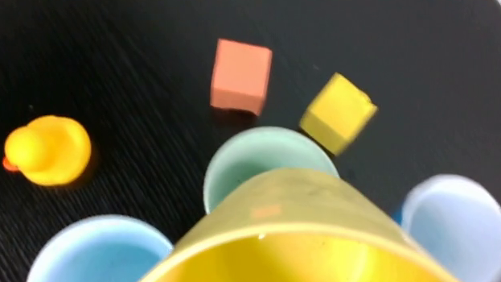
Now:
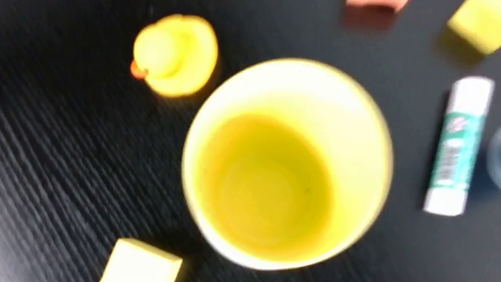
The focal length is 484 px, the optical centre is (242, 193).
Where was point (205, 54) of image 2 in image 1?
[78, 150]
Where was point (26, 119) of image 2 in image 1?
out of view
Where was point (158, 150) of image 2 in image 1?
[31, 235]
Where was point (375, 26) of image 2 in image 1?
[238, 127]
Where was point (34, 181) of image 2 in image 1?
out of view
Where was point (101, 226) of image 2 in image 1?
out of view
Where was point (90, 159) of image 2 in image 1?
out of view
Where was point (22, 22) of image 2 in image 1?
out of view
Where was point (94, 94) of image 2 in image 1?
out of view
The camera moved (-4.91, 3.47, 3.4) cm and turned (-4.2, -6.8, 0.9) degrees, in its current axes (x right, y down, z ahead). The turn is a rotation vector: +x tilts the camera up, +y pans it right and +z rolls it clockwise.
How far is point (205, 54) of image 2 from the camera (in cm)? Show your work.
In image 1: (78, 150)
Lens distortion: small
With the camera's turn undone = (78, 150) rotated by (4.2, 6.8, -0.9) degrees = (138, 118)
Shift in x = 138 - 205 = -67 px
Pixels from centre = 138 - 242 = -104 px
Depth = (focal length * move right - pixels from centre * move ahead) / shift = (484 * (-4.91) - (-104) * 3.4) / (-67) = (-2376.44 - (-353.6)) / (-67) = -2022.84 / (-67) = 30.2 cm
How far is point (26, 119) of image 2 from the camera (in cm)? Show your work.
In image 1: out of view, so can't triangulate
Depth ≈ 32.6 cm
